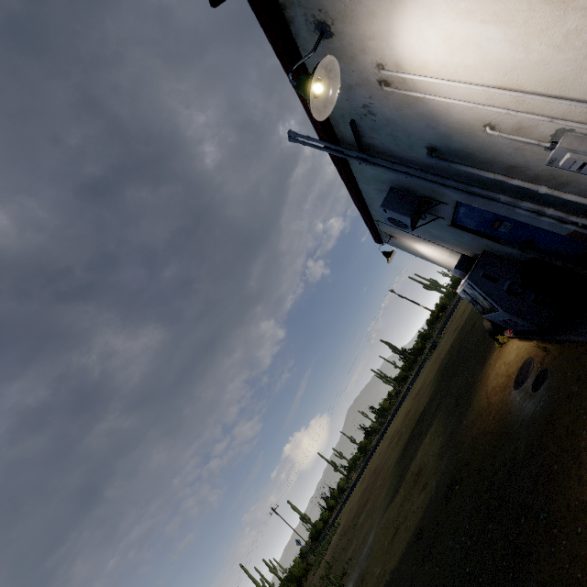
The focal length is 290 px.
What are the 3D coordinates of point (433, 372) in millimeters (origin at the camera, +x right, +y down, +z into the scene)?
(9680, 5491, 20312)

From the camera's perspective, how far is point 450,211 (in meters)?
4.75

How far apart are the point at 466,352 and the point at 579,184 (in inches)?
467

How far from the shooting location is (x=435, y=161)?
133 inches

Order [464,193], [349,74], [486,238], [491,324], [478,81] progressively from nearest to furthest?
[478,81]
[349,74]
[464,193]
[486,238]
[491,324]

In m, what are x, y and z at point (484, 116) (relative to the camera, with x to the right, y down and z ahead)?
(1.69, -1.56, 2.60)

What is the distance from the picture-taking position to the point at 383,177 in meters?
4.80

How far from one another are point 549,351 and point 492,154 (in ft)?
12.3

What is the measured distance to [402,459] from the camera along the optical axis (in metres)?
14.6

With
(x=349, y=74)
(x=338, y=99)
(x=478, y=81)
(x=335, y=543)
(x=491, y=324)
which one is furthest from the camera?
(x=335, y=543)

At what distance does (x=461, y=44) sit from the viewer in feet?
6.86

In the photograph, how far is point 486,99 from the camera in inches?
95.2

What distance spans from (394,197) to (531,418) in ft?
12.8

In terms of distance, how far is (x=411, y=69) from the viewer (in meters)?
2.51

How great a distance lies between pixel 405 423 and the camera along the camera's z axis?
66.6 ft

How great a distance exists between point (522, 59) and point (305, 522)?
75976 millimetres

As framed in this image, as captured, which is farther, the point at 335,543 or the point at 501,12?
the point at 335,543

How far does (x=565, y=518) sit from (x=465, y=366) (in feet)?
32.5

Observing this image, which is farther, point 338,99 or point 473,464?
point 473,464

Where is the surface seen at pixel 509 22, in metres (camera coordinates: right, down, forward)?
(1.33, -1.67, 1.81)

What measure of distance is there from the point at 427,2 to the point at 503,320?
6143 mm

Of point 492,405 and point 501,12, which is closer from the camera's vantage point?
point 501,12

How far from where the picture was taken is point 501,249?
521 cm
